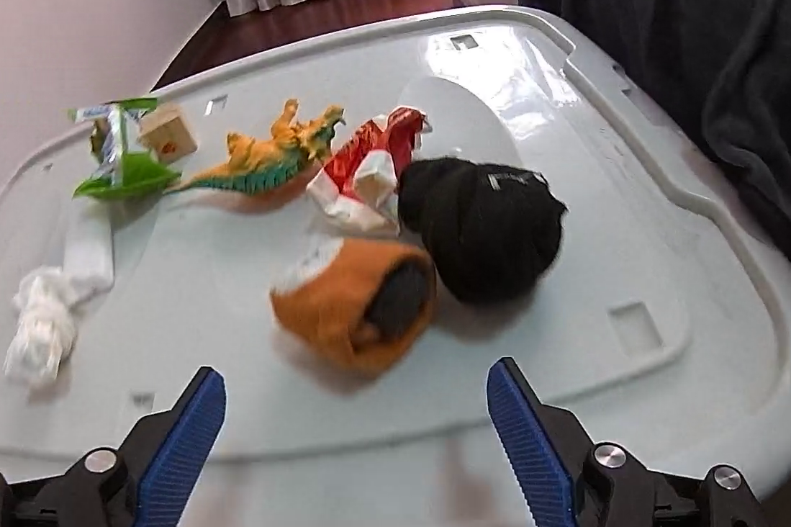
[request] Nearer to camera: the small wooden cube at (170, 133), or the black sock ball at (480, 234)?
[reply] The black sock ball.
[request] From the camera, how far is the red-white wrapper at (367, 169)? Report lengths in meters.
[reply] Approx. 0.198 m.
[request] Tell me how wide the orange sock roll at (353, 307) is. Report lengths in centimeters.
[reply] Approx. 5.3 cm.
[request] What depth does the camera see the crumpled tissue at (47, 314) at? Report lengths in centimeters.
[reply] Approx. 20.8 cm.
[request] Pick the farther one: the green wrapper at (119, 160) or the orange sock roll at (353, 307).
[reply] The green wrapper.
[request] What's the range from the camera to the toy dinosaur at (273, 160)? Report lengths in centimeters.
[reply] Approx. 25.4 cm.
